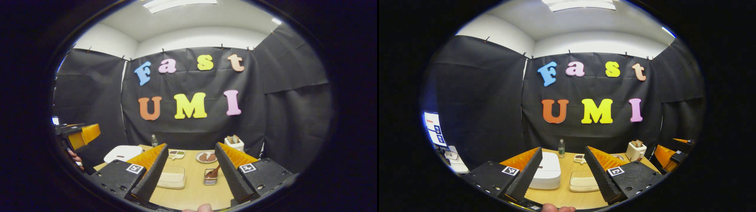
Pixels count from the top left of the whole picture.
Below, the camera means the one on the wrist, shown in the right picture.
Can you tell how far the cooker near (547, 174) is from the camera? The cooker near (547, 174) sits about 12.3 inches away.
Depth to point (526, 130), please. Close to 40.8 inches.
10 inches — is point (501, 50) closer than that to the camera? Yes or no? no
Give the depth of point (627, 80) relative to the camera. 33.7 inches or so.
Depth reading at point (531, 142)? Roughly 40.4 inches from the viewpoint.
Could you tell me how far apart point (562, 42) and the cooker near (547, 174) really are? Roughly 81.5 inches in a straight line.
